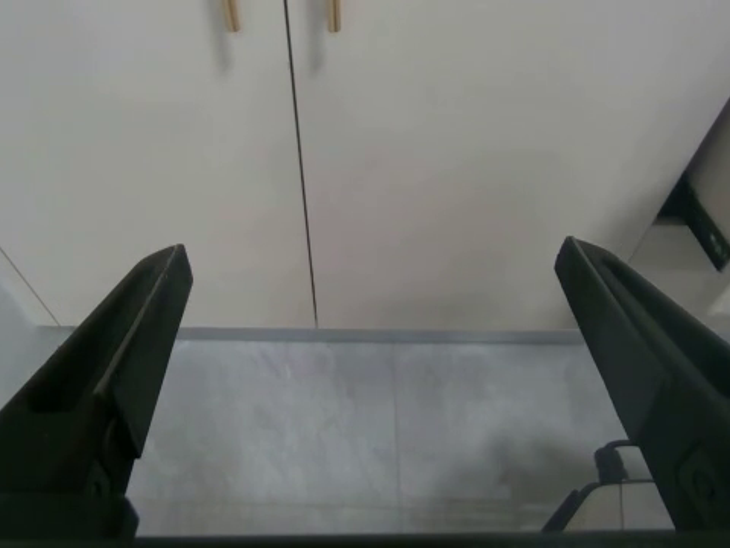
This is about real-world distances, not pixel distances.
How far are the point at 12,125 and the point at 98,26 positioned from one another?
151mm

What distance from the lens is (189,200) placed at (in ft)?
1.768

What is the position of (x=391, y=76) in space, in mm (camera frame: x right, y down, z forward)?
(22, -175, 442)

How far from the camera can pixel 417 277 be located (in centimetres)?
64.9

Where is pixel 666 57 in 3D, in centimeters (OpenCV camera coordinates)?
(26.1, -18.8, 44.0)

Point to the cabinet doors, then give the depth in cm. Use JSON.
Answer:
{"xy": [289, 152], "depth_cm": 49.8}

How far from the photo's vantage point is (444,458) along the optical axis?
0.706 metres

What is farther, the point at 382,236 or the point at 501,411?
the point at 501,411

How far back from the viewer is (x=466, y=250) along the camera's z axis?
24.09 inches

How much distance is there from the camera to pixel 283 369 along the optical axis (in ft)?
2.570

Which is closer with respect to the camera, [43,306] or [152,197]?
[152,197]

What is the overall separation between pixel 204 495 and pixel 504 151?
57.4 cm

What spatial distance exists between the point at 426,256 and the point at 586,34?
28.8 cm

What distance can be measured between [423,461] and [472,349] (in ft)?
0.700

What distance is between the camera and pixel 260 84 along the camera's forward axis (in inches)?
17.38

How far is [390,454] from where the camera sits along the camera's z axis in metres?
0.706

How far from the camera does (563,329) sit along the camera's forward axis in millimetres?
740
